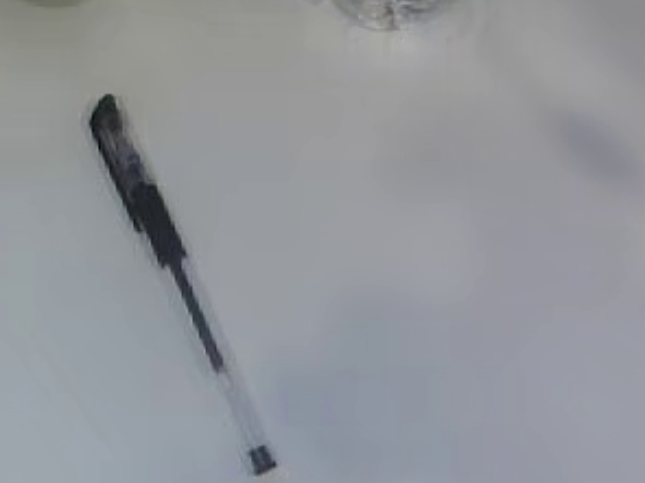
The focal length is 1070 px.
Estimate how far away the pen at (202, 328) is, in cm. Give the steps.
Actual span ≈ 14.8 cm
Edges: (98, 106), (269, 470)
Apparent span = sqrt((269 - 98)^2 + (470 - 106)^2) = 402 px
Distance = focal length * actual span / apparent span = 1070 * 14.8 / 402 = 39.4 cm
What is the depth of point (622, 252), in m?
0.419
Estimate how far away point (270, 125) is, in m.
0.410
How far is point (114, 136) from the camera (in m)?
0.394
